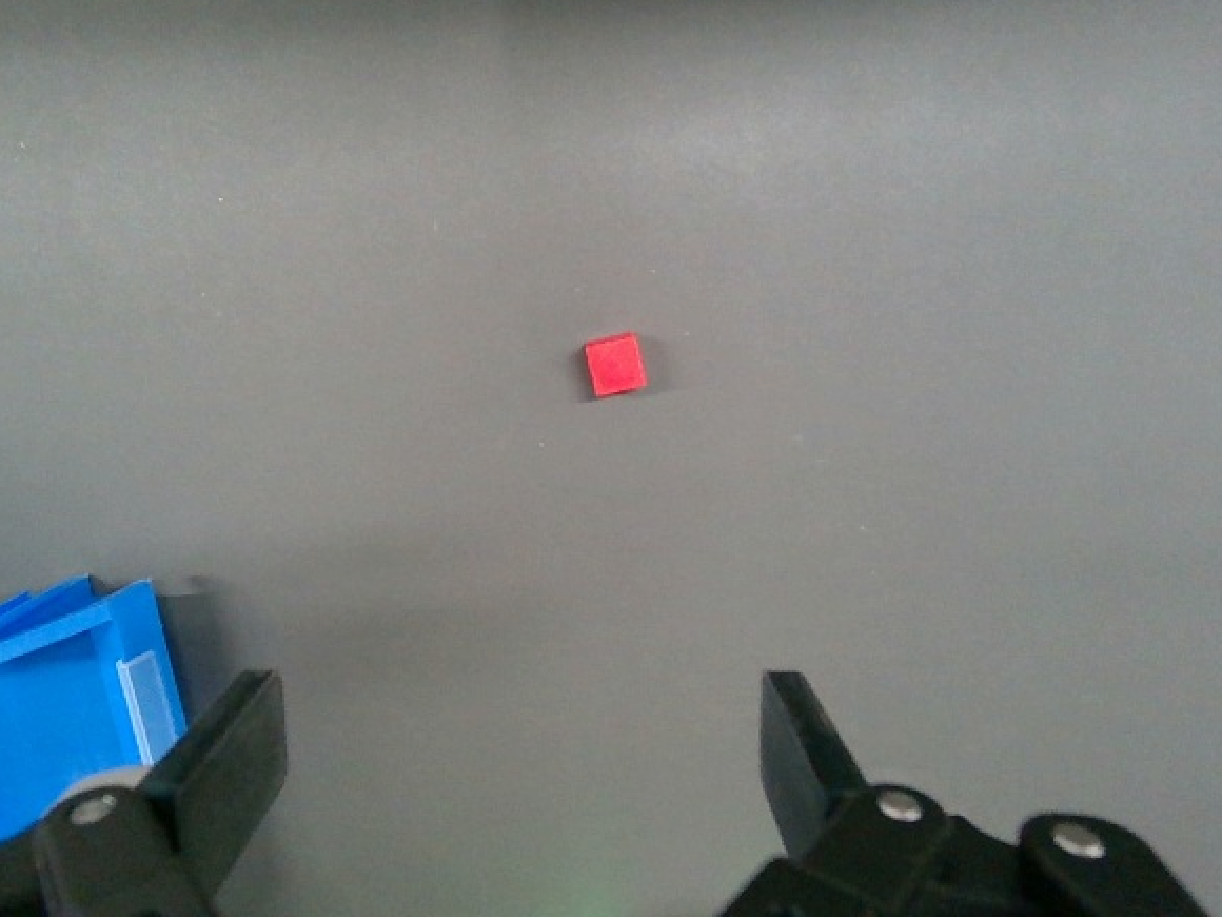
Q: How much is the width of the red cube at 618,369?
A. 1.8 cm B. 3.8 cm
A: B. 3.8 cm
